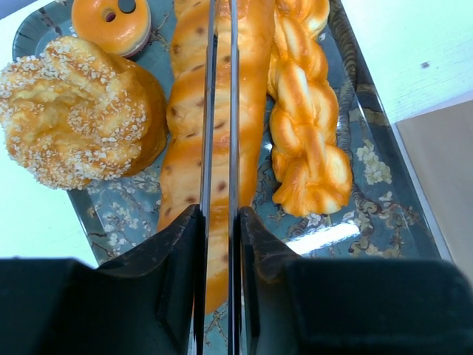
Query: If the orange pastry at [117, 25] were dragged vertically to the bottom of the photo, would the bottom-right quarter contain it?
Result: No.
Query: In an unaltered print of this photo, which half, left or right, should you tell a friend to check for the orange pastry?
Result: Left.
